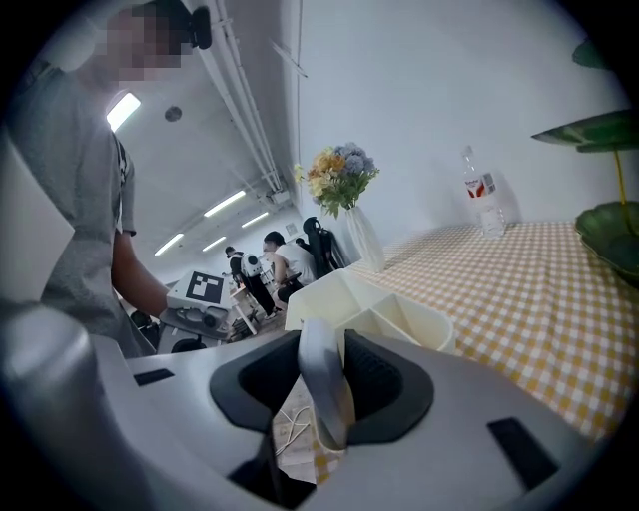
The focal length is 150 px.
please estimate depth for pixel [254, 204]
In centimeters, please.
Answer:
About 456.2 cm
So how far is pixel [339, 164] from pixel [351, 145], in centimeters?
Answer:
About 12.4 cm
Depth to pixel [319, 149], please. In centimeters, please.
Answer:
About 121.0 cm
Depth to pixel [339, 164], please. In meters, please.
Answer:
About 0.307 m
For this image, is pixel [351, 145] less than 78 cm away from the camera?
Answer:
Yes
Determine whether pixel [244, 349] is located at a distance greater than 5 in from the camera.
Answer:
No
